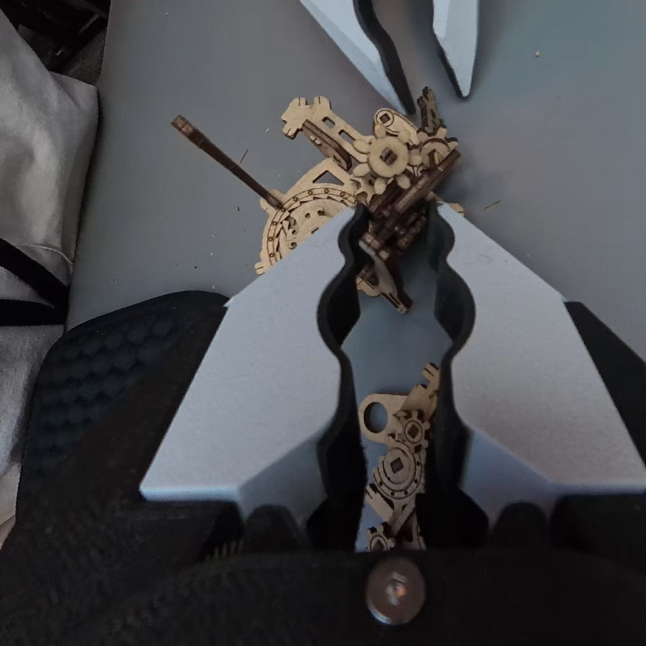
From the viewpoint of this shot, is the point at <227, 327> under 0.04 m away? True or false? False
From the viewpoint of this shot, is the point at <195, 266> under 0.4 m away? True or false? True
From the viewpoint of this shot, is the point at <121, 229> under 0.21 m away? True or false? False
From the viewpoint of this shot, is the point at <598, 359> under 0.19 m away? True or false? True
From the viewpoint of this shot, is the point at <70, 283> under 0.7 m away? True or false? True
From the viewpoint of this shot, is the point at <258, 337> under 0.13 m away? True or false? True
